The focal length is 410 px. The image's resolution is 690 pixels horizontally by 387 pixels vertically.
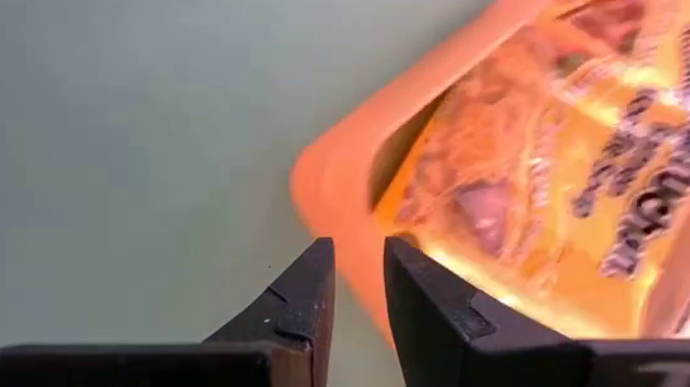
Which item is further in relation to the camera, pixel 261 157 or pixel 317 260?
pixel 261 157

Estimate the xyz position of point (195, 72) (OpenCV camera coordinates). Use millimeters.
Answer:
(-57, -46, 155)

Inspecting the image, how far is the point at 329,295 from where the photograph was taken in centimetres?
7.8

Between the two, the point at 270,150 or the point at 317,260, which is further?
the point at 270,150

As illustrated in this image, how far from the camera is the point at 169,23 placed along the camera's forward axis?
0.149 m

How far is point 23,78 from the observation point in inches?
4.99

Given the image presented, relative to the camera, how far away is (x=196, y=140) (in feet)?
0.512

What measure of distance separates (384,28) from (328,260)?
0.147 meters

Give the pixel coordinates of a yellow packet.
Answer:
(562, 204)

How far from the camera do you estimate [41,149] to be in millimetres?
130

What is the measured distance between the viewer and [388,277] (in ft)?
0.334

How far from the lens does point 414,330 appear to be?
0.275ft

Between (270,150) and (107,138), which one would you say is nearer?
(107,138)

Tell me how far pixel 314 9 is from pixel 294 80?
0.033m

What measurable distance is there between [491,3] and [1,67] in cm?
23.2

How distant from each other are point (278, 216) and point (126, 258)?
2.37 inches

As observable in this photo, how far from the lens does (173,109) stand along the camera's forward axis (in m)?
0.151

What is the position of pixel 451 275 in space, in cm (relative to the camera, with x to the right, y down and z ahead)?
(2.1, 1.6, 8.4)
